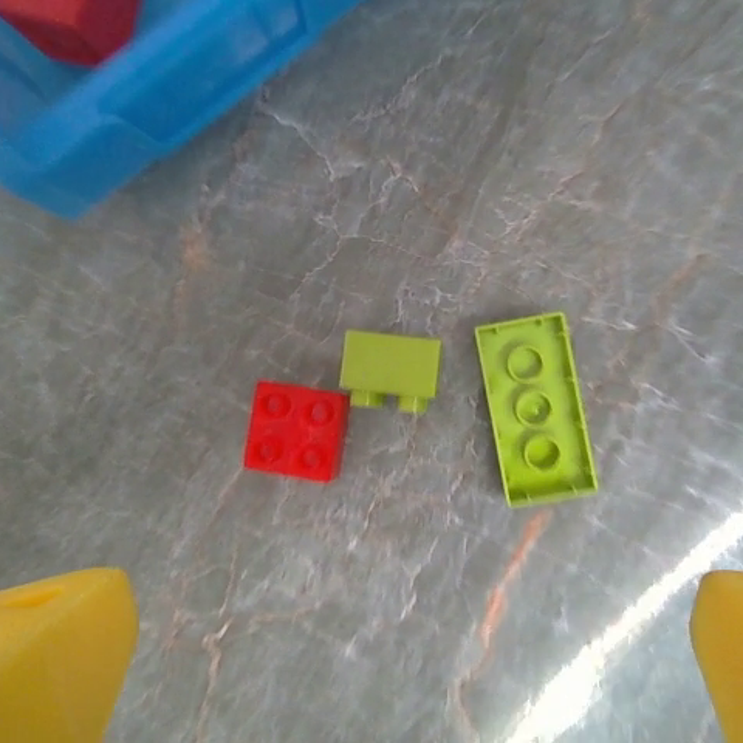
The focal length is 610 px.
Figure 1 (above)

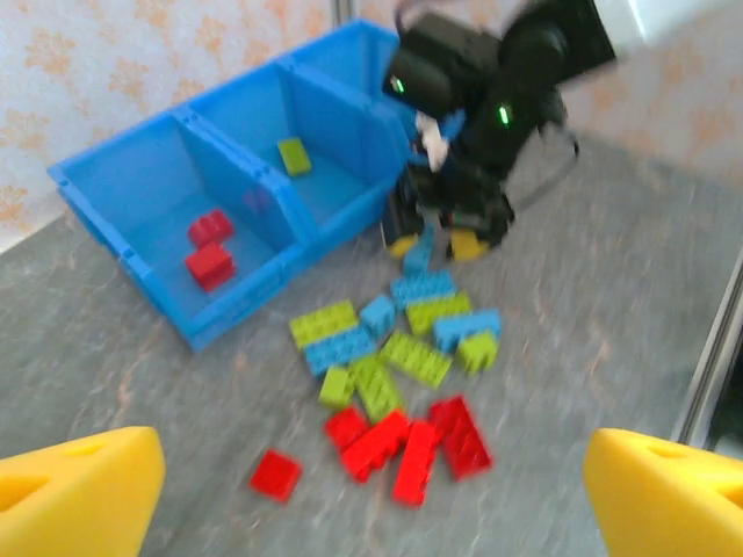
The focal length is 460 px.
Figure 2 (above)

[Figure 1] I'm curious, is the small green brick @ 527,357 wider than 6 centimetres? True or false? false
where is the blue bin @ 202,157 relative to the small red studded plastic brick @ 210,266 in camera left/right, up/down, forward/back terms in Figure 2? left by 2.5 centimetres / up by 12.7 centimetres / forward by 4.5 centimetres
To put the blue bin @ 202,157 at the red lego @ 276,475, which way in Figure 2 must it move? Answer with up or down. down
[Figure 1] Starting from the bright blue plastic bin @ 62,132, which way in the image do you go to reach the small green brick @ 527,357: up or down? down
